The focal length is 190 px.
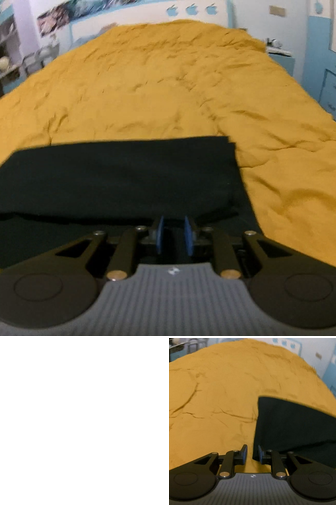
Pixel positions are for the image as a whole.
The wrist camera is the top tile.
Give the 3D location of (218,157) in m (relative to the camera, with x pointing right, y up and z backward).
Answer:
(0.056, 0.012, -0.211)

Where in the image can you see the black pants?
(115, 175)

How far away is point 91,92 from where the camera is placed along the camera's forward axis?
52.0 cm

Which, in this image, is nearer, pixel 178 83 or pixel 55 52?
pixel 178 83

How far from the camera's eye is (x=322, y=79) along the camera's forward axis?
44.05 inches

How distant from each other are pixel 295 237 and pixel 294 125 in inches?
7.98

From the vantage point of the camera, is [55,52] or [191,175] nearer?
[191,175]

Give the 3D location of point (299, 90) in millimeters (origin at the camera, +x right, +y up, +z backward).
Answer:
(357, 215, -410)

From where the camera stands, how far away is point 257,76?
47.7 centimetres

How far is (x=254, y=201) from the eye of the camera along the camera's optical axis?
17.9 cm

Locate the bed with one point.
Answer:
(166,85)

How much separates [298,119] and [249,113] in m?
0.090

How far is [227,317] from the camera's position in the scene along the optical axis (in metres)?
0.039

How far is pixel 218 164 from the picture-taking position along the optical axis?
20.6cm

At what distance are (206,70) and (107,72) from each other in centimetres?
39.8

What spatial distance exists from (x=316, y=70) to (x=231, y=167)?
71.01 inches

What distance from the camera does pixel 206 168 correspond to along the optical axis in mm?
206

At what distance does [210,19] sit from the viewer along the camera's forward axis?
1.243 meters

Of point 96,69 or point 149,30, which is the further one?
point 149,30
